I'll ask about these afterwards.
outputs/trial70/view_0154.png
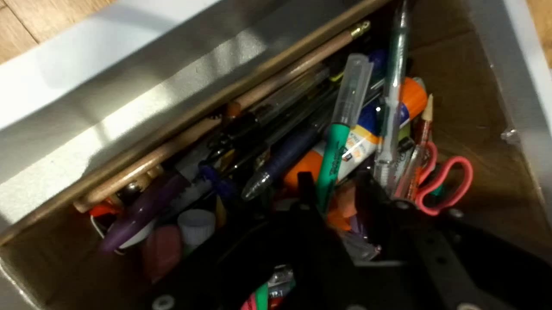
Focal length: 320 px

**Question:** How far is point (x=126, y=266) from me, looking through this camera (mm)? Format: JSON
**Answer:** {"value_mm": 177}

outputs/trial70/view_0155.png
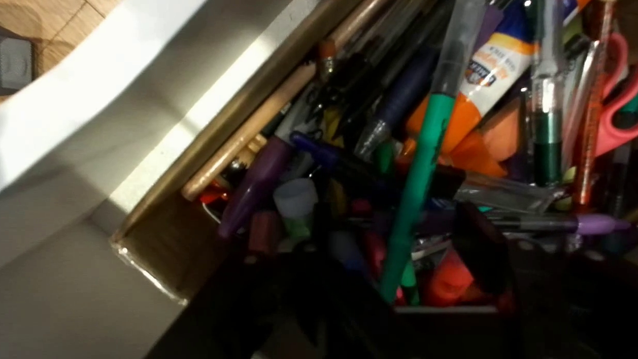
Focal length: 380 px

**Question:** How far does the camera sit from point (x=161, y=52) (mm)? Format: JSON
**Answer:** {"value_mm": 113}

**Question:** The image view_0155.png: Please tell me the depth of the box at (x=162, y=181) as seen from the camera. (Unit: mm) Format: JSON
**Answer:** {"value_mm": 129}

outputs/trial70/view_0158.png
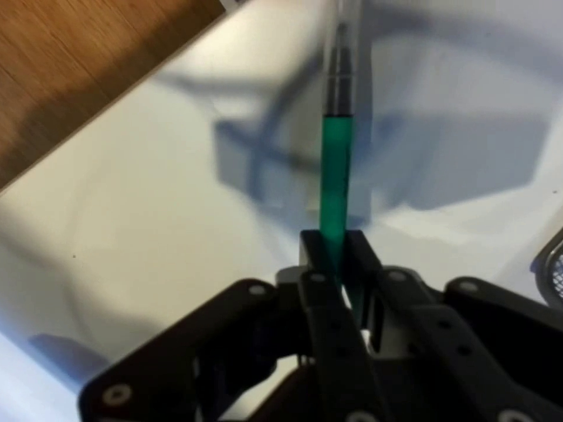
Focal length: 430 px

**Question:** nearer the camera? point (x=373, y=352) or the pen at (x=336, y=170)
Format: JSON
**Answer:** {"value": "point (x=373, y=352)"}

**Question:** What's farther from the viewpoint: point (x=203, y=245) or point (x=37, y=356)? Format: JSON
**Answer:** {"value": "point (x=37, y=356)"}

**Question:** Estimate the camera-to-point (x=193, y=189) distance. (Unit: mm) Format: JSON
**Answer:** {"value_mm": 190}

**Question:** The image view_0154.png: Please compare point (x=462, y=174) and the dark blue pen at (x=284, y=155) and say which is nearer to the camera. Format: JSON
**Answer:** {"value": "dark blue pen at (x=284, y=155)"}

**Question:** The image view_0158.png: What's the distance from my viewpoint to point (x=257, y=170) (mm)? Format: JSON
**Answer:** {"value_mm": 187}

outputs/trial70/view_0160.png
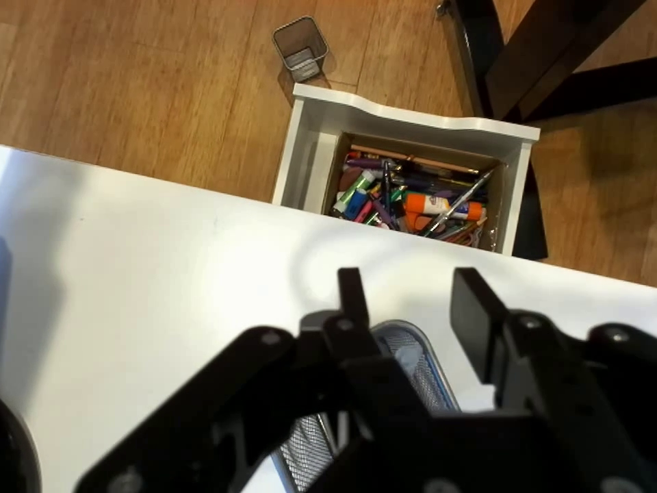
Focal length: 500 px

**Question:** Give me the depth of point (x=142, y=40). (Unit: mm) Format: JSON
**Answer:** {"value_mm": 1191}

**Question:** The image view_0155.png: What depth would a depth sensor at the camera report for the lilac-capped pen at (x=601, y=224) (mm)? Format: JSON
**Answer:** {"value_mm": 178}

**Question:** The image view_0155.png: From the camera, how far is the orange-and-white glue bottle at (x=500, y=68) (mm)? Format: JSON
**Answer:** {"value_mm": 165}

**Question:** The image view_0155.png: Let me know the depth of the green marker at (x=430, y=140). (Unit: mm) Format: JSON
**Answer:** {"value_mm": 144}

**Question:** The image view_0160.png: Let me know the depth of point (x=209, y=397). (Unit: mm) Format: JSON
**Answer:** {"value_mm": 99}

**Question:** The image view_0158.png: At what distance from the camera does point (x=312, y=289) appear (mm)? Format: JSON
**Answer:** {"value_mm": 123}

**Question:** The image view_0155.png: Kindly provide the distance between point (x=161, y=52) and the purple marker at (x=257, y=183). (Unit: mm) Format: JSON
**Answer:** {"value_mm": 72}

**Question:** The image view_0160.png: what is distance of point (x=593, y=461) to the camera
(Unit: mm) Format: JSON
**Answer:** {"value_mm": 75}

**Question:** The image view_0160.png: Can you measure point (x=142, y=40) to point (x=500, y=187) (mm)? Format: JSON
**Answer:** {"value_mm": 941}

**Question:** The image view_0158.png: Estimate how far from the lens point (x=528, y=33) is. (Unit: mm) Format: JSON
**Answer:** {"value_mm": 161}

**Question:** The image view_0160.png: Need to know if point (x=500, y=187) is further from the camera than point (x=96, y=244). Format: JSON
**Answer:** {"value": true}

